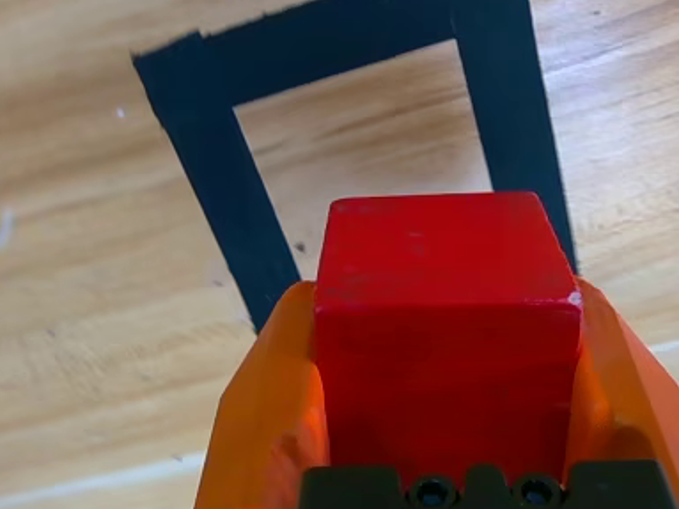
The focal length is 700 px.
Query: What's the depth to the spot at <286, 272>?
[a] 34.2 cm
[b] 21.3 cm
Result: b
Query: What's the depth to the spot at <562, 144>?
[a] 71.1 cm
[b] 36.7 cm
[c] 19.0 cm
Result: c
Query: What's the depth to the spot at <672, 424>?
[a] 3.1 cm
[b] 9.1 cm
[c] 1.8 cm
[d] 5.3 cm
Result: b
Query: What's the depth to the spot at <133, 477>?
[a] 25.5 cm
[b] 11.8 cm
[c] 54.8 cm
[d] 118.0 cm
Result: a
